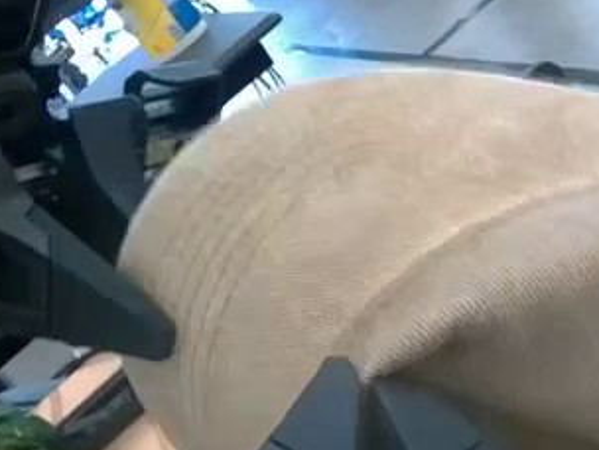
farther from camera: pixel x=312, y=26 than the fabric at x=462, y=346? yes
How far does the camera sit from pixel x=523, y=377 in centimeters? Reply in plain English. That's 9.9 centimetres.
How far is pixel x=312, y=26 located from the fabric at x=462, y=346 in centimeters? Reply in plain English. Somewhere around 455.6 centimetres.
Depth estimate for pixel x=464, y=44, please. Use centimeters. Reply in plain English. Looks like 297.7 centimetres.
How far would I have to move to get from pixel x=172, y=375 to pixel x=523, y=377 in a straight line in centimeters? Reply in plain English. Somewhere around 8.7 centimetres.
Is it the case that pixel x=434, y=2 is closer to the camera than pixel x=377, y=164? no
